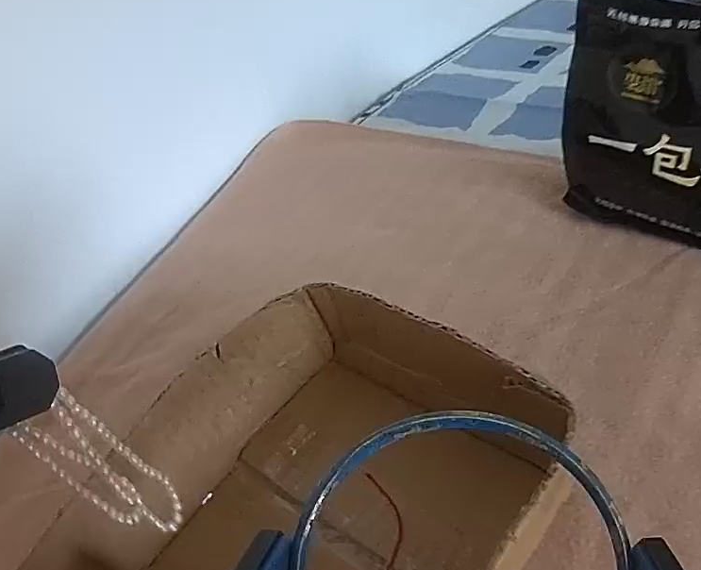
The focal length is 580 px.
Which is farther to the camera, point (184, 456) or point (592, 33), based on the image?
point (592, 33)

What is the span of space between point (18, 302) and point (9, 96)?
0.509 feet

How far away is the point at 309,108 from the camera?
0.583 meters

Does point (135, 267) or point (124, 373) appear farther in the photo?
point (135, 267)

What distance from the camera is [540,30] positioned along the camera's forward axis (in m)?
0.718

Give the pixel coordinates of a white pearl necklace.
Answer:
(112, 467)

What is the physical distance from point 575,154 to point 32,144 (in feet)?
1.254

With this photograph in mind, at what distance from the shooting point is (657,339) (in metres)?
0.284

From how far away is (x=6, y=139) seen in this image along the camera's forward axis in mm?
364

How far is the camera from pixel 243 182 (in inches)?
20.13

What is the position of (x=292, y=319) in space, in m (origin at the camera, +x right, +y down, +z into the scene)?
(-0.031, 0.018, 0.307)

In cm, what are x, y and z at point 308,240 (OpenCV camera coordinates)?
(-3.2, -3.3, 43.0)

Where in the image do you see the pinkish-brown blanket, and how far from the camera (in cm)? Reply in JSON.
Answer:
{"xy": [688, 393], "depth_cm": 25.4}

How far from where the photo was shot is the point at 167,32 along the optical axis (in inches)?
17.27

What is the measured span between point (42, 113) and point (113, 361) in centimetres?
19.5

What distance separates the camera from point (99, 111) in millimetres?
418

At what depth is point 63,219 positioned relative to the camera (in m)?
0.419

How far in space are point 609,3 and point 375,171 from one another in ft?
0.758

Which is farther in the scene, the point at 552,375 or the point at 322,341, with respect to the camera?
the point at 322,341

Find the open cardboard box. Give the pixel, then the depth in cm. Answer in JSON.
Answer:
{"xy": [281, 355], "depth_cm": 31.0}
